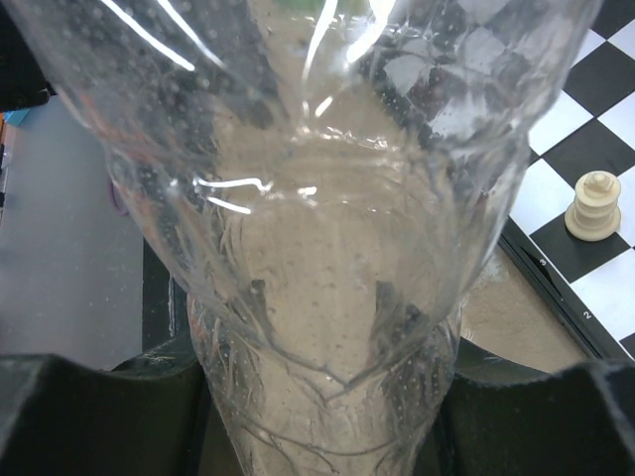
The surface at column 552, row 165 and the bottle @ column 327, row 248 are 234 millimeters apart.
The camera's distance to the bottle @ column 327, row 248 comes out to 49 millimeters.
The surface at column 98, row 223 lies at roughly 516 millimeters from the camera.
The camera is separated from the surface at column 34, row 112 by 740 millimeters.
